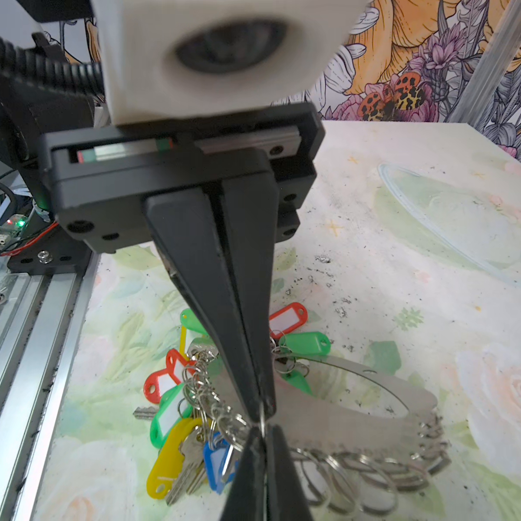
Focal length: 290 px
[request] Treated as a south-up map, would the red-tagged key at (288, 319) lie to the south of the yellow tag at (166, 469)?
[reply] yes
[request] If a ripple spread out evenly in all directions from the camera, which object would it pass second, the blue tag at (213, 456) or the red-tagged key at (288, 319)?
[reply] the red-tagged key
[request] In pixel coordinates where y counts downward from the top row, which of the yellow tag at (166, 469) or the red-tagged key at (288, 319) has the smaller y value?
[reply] the red-tagged key
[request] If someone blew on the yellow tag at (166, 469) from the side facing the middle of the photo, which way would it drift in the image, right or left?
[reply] left
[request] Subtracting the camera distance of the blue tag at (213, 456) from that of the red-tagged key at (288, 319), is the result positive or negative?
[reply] positive
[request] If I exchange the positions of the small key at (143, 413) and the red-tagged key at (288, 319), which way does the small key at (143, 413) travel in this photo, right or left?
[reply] right
